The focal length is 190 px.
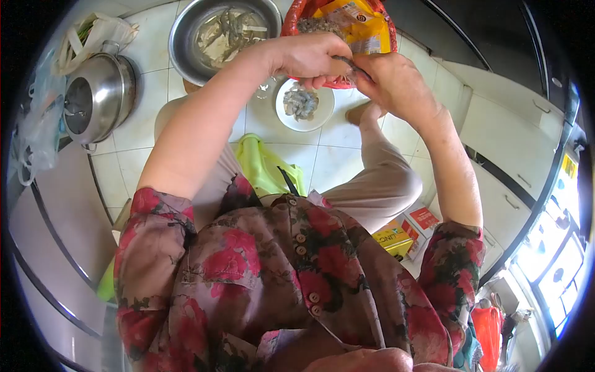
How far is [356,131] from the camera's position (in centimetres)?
75.8

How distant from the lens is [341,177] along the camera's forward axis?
0.89 meters

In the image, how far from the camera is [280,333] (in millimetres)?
140

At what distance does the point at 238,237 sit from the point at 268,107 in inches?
22.18

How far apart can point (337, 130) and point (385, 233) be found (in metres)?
0.51

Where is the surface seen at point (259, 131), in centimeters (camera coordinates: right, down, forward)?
(-15.1, -22.7, 66.7)

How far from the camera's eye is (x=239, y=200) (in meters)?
0.34

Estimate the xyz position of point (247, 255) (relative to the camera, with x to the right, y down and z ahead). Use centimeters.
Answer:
(-6.0, 7.1, 20.2)

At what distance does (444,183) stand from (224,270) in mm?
289

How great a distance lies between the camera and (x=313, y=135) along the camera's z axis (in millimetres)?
724

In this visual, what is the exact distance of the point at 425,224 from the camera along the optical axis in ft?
3.08

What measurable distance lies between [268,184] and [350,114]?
44.8 cm

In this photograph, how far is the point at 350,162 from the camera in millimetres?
858

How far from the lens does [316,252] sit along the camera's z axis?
0.24 m

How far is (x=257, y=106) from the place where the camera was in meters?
0.64

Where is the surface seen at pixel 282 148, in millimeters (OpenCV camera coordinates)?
(-68, -175, 731)

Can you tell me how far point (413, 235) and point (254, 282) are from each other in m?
1.06

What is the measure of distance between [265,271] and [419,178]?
1.439ft
